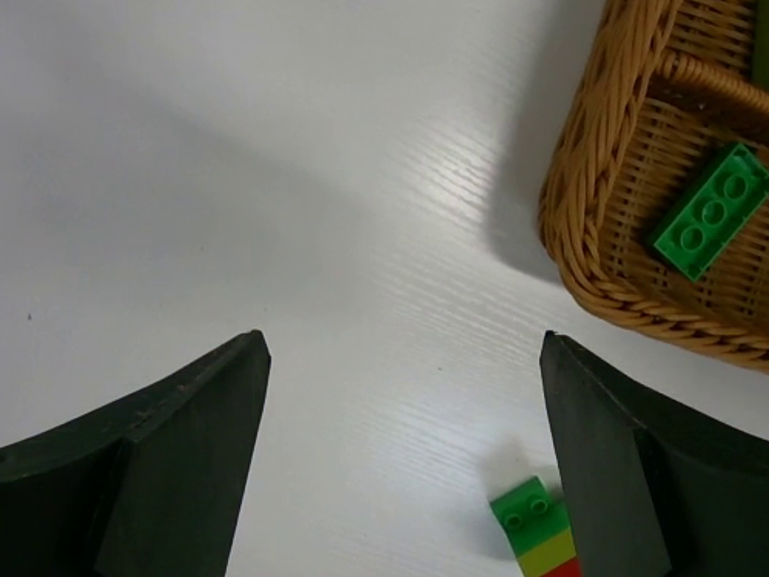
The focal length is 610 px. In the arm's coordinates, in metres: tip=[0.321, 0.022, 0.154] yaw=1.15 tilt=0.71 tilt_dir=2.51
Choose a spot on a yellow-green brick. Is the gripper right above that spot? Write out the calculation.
Yellow-green brick: at (555, 551)
Spot straight below the gripper: (360, 255)
Error right in the picture: about 0.092 m
Error up in the picture: about -0.151 m
Picture right, in the arm's axes = (cos(yaw), sin(yaw)) = (cos(1.15), sin(1.15)) = (0.408, 0.913)
Picture up, in the arm's axes = (-sin(yaw), cos(yaw)) = (-0.913, 0.408)
Move = error right * picture right + error up * picture up = 0.092 * (0.408, 0.913) + (-0.151) * (-0.913, 0.408) = (0.175, 0.022) m
Target = tip + move = (0.321, 0.022) + (0.175, 0.022) = (0.496, 0.044) m
Length of the move = sqrt(0.175^2 + 0.022^2) = 0.176 m
Lined up (within 0.02 m)? 0.176 >= 0.02, so no
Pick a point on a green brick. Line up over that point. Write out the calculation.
Green brick: at (706, 219)
Spot straight below the gripper: (360, 255)
Error right in the picture: about 0.169 m
Error up in the picture: about 0.015 m
Picture right, in the arm's axes = (cos(yaw), sin(yaw)) = (cos(1.15), sin(1.15)) = (0.408, 0.913)
Picture up, in the arm's axes = (-sin(yaw), cos(yaw)) = (-0.913, 0.408)
Move = error right * picture right + error up * picture up = 0.169 * (0.408, 0.913) + 0.015 * (-0.913, 0.408) = (0.055, 0.160) m
Target = tip + move = (0.321, 0.022) + (0.055, 0.160) = (0.376, 0.182) m
Length of the move = sqrt(0.055^2 + 0.160^2) = 0.169 m
Lined up before the move (within 0.02 m)? 0.169 >= 0.02, so no
